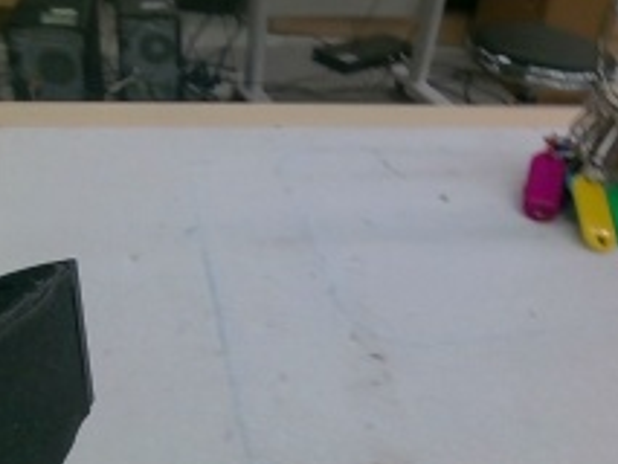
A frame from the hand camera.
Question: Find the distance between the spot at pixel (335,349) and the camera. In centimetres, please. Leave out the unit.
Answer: 25.8

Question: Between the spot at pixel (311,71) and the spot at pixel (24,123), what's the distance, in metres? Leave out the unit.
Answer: 1.970

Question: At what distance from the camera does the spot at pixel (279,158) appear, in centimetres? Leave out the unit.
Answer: 38.8

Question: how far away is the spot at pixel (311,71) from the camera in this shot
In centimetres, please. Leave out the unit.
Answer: 231.7

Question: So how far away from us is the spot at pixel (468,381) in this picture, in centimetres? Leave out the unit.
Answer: 25.1

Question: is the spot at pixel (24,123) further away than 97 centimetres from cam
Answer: no

